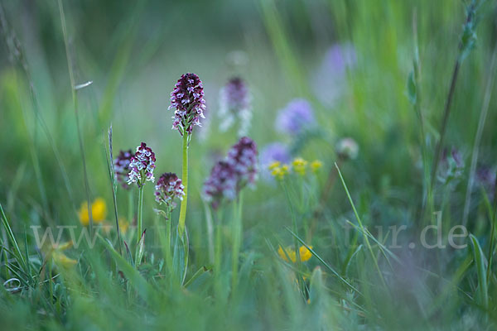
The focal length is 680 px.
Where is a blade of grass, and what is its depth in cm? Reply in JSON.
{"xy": [361, 227], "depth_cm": 42.8}
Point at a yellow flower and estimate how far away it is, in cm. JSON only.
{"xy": [293, 255], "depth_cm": 46.8}
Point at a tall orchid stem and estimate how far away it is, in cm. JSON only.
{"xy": [184, 184], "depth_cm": 43.0}
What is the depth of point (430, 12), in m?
0.651
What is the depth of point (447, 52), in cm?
63.5
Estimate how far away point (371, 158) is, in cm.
65.8
